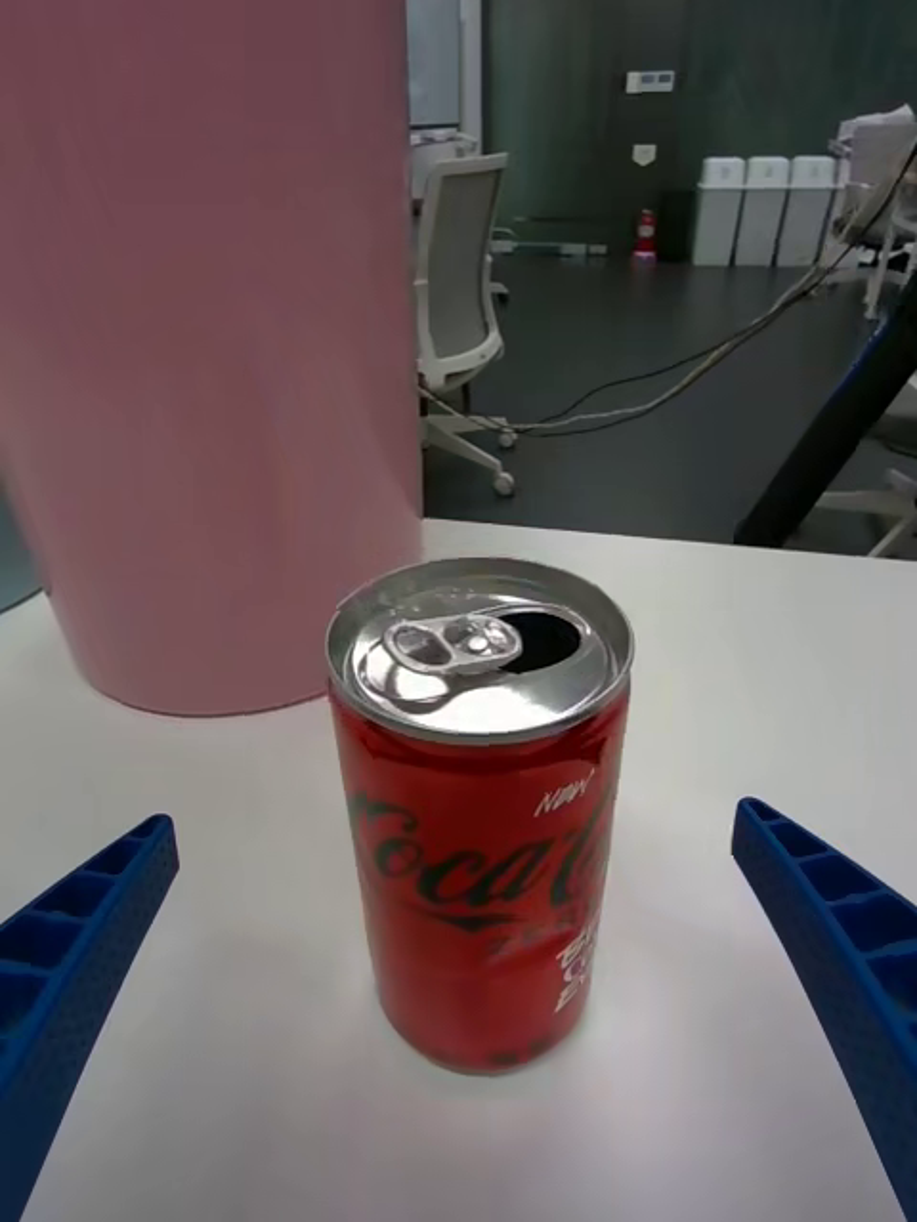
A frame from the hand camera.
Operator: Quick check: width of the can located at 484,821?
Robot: approximately 5 cm
